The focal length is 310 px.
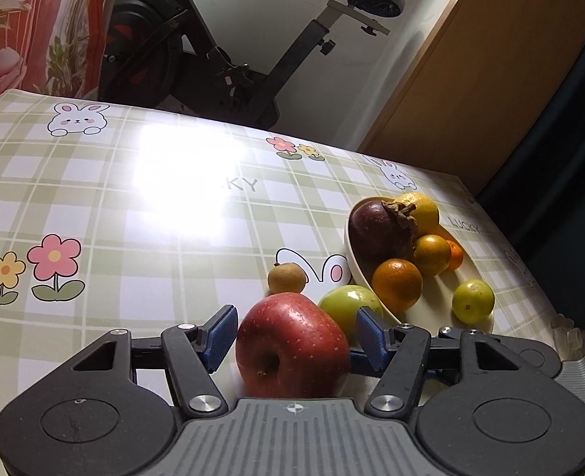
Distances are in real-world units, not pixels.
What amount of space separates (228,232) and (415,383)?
7.94 inches

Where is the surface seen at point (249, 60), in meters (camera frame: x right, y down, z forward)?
(-0.178, -0.727, 1.116)

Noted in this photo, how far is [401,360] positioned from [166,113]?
0.367 m

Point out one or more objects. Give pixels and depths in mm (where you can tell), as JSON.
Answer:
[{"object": "bowl", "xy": [426, 316], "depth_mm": 268}, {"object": "table", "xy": [137, 208], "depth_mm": 222}, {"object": "green fruit", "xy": [350, 305]}, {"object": "apple", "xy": [292, 347], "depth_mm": 126}]

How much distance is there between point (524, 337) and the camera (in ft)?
1.066

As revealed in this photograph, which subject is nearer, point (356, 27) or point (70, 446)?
point (70, 446)

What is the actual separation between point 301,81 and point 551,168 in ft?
3.325

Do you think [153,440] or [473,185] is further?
[473,185]

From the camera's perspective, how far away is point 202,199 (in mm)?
260

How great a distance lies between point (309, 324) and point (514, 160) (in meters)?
0.731

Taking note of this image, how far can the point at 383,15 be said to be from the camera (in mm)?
719

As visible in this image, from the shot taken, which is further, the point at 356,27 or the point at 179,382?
the point at 356,27

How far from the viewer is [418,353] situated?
0.082 metres

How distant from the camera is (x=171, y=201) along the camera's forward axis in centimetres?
24.3

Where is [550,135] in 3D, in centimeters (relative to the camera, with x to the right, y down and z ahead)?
(59.3, -23.6, 49.7)

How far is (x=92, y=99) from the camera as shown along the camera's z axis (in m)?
0.829

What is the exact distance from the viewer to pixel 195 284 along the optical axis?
202 millimetres

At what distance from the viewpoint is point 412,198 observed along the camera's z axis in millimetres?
308
